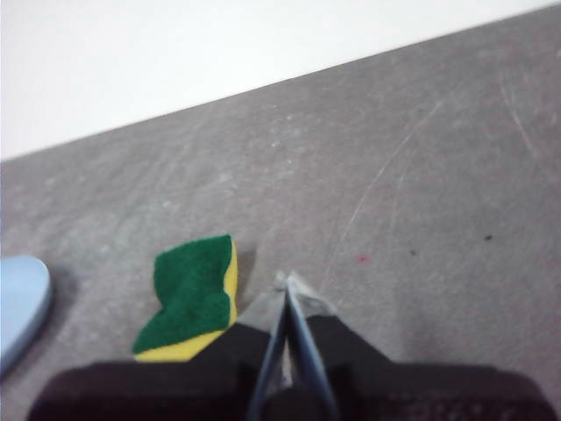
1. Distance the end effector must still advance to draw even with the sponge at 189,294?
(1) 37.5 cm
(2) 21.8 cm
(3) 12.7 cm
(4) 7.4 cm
(3)
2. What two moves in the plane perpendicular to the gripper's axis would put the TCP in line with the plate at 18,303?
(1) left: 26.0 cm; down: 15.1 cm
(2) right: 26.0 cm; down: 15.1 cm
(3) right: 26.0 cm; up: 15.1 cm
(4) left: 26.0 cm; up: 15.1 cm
(1)
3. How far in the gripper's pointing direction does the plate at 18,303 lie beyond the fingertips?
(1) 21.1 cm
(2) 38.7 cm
(1)
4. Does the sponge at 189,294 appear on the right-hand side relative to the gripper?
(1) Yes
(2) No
(2)
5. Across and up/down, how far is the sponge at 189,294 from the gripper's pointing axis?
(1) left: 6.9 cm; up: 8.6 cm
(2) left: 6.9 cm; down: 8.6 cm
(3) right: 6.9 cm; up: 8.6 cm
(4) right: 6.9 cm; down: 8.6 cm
(2)
